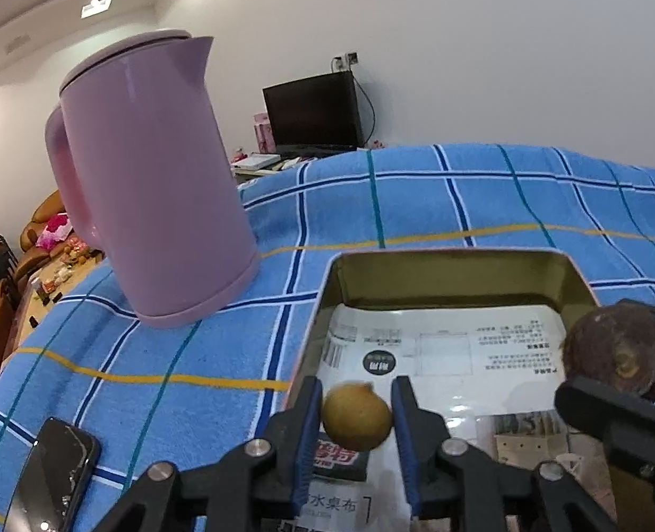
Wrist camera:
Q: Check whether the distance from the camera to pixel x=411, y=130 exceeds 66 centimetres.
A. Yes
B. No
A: A
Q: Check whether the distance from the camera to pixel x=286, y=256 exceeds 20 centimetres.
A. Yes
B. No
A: A
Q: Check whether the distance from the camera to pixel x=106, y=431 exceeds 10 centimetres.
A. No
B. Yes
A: B
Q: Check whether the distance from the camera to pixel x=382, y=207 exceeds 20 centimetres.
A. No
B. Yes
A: B
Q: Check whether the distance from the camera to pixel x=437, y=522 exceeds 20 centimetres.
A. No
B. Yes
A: A
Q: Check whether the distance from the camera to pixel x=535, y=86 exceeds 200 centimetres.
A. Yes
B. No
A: B
